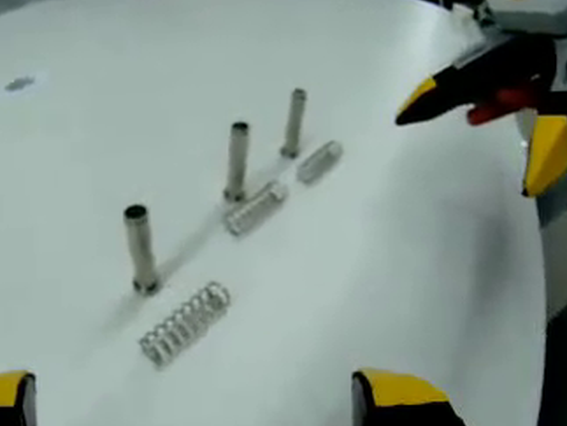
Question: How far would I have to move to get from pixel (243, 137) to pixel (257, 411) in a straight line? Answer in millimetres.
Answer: around 156 millimetres

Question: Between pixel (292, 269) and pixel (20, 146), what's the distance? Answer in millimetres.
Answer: around 261 millimetres

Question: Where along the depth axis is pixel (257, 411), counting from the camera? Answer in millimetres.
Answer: around 158 millimetres

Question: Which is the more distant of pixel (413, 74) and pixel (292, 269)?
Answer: pixel (413, 74)

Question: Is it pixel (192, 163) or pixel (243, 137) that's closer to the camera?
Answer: pixel (243, 137)

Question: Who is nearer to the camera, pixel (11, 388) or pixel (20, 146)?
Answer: pixel (11, 388)

